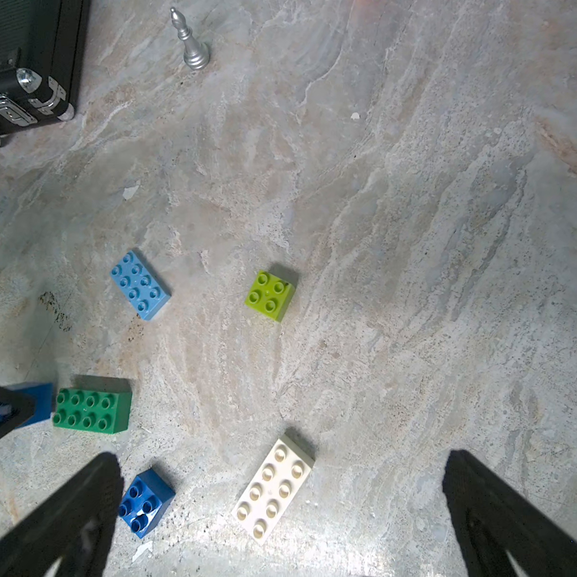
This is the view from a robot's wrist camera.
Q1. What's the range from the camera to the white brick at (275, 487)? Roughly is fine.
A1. ~26 centimetres.

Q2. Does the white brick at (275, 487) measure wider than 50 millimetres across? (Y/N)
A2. N.

